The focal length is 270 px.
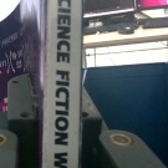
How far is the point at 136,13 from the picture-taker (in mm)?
1769

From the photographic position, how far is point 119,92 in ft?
1.022

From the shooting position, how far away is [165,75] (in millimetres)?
304

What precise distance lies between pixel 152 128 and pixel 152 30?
1288 mm

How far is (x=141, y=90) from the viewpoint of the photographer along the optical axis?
31.1cm

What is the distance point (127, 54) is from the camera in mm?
3235

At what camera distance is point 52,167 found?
0.064 metres

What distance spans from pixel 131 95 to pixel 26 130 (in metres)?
0.244

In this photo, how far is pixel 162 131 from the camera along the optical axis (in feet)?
1.054

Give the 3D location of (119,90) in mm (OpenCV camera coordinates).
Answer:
(37, 7, 311)

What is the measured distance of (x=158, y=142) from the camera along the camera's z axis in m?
0.325

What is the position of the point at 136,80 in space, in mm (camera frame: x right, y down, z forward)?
(53, -4, 307)

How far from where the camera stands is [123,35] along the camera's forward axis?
149.7 centimetres

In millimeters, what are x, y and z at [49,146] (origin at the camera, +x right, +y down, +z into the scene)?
(-8, 14, 63)
